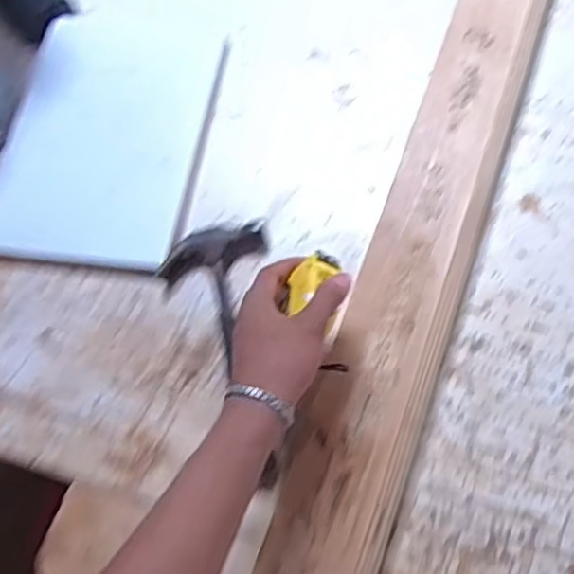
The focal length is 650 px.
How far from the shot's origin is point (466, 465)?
600mm

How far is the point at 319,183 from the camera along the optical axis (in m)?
0.741

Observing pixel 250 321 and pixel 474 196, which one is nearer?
pixel 250 321

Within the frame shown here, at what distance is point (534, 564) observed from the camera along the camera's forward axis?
559mm

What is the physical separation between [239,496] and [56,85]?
0.580 metres

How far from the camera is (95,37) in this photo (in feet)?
2.799

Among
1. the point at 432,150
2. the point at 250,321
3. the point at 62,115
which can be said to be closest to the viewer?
the point at 250,321

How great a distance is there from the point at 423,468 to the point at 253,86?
1.576 feet

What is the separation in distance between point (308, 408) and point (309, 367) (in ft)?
0.424

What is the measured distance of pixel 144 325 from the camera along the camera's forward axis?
721mm

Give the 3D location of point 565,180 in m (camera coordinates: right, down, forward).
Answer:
(0.310, -0.119, 0.669)

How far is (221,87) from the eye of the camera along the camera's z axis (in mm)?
798

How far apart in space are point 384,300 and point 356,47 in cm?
33.2

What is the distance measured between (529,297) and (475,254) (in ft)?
0.242

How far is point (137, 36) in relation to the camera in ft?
2.781

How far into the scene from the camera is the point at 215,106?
2.593ft

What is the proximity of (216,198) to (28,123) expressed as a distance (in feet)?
0.809

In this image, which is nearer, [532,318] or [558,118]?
[532,318]

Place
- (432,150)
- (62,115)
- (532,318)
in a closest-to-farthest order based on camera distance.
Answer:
(532,318) → (432,150) → (62,115)

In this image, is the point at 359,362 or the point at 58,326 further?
the point at 58,326

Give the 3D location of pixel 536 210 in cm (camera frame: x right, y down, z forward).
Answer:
(27.3, -8.3, 66.6)

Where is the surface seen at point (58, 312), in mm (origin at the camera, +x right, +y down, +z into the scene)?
(-227, 25, 749)

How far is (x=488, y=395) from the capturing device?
2.016 ft
